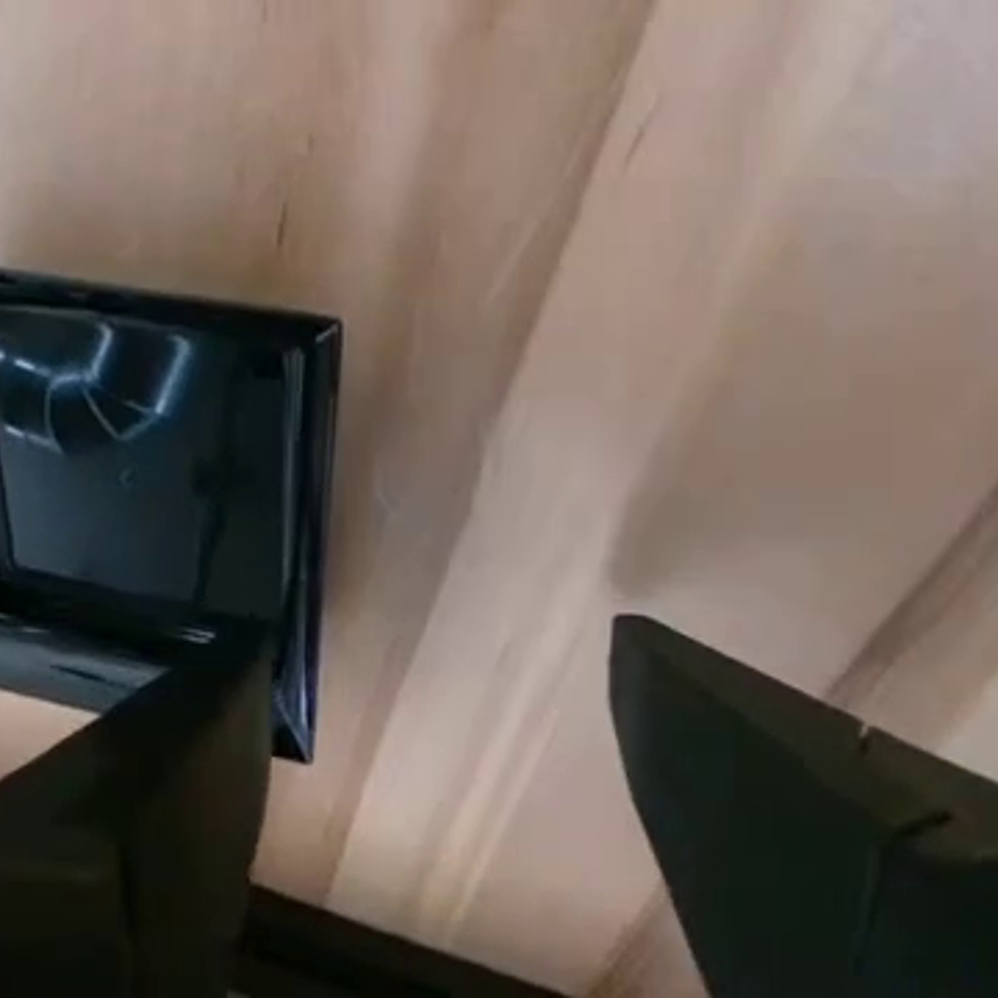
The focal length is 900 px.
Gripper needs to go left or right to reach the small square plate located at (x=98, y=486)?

Left.

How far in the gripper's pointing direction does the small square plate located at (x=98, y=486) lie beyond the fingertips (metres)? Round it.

0.01 m.

